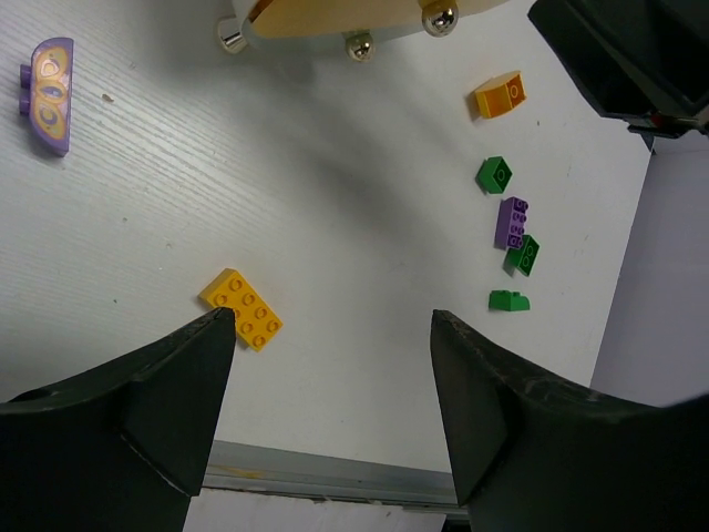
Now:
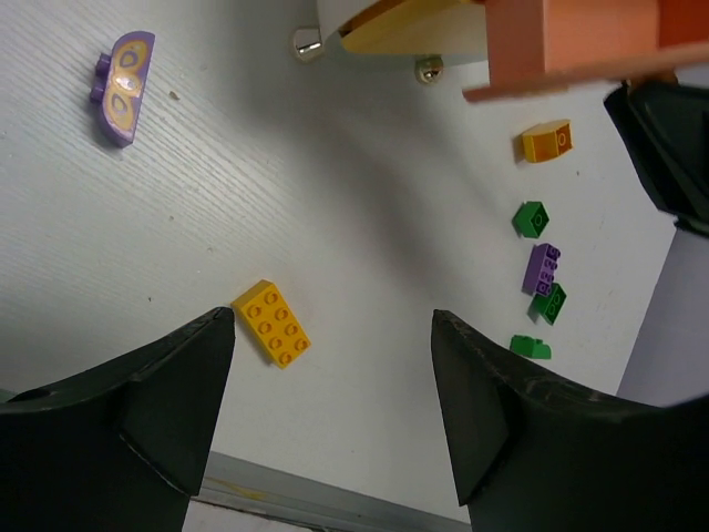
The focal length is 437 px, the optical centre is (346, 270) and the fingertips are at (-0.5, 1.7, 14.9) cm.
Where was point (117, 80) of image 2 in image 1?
[41, 90]
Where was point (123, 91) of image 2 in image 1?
[49, 100]
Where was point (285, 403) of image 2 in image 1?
[267, 384]
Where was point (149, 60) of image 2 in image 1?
[71, 66]
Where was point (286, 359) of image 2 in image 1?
[260, 342]
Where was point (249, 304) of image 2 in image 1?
[215, 293]
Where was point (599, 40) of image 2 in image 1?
out of view
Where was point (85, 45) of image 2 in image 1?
[6, 58]
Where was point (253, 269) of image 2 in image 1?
[215, 260]
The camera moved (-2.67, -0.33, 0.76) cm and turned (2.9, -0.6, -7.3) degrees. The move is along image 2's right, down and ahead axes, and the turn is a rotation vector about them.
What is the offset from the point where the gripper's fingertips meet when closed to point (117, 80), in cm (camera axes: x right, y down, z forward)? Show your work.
Match in image 1: (41, 90)
Lens distortion: small
With the camera's turn undone = (41, 90) rotated by (-2.9, 0.6, 7.3) degrees = (77, 81)
Shift in x = 77 - 117 = -40 px
Pixels from centre = 77 - 346 = -269 px
Depth = (focal length * move right - pixels from centre * move ahead) / shift = (437 * (-2.67) - (-269) * 0.76) / (-40) = (-1166.79 - (-204.44)) / (-40) = -962.35 / (-40) = 24.1 cm
Right of the camera ≈ -12.8 cm
Down from the camera ≈ -10.6 cm
From the fingertips = (right, down, depth) - fingertips = (-12.8, -10.6, 24.1) - (-0.5, 1.7, 14.9) = (-12.3, -12.3, 9.2) cm
If I closed now, would that point be between the fingertips? no
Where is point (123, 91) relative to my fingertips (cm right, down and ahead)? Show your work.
Match in image 1: (49, 100)
Lens distortion: small
With the camera's turn undone = (49, 100) rotated by (-2.9, 0.6, 7.3) degrees = (83, 91)
Shift in x = 83 - 123 = -40 px
Pixels from centre = 83 - 346 = -263 px
Depth = (focal length * move right - pixels from centre * move ahead) / shift = (437 * (-2.67) - (-263) * 0.76) / (-40) = (-1166.79 - (-199.88)) / (-40) = -966.91 / (-40) = 24.2 cm
Right of the camera ≈ -12.5 cm
Down from the camera ≈ -10.0 cm
From the fingertips = (right, down, depth) - fingertips = (-12.5, -10.0, 24.2) - (-0.5, 1.7, 14.9) = (-12.0, -11.7, 9.3) cm
If I closed now, would that point be between the fingertips? no
